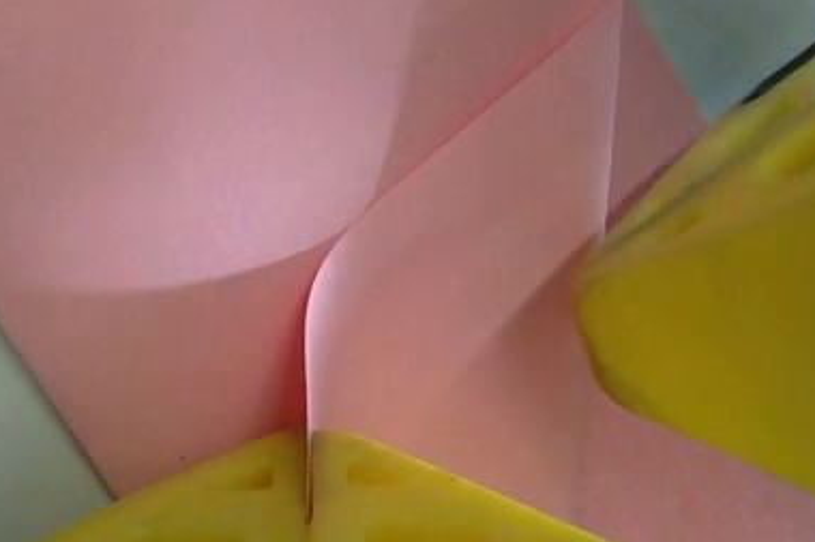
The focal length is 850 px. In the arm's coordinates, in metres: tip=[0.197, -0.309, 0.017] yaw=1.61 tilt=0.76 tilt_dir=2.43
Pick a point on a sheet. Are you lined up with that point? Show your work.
Sheet: pixel (468, 273)
Spot straight below the gripper: (295, 470)
Offset right in the image ≈ 0.026 m
Offset up in the image ≈ 0.022 m
Image right, in the arm's axes = (cos(yaw), sin(yaw)) = (cos(1.61), sin(1.61)) = (-0.039, 0.999)
Image up, in the arm's axes = (-sin(yaw), cos(yaw)) = (-0.999, -0.039)
Move = offset right × image right + offset up × image up = 0.026 × (-0.039, 0.999) + 0.022 × (-0.999, -0.039) = (-0.023, 0.025) m
Goal = tip + move = (0.197, -0.309) + (-0.023, 0.025) = (0.174, -0.284) m
Distance to move = √((-0.023)² + 0.025²) = 0.034 m
Lined up (within 0.02 m)? 0.034 ≥ 0.02, so no
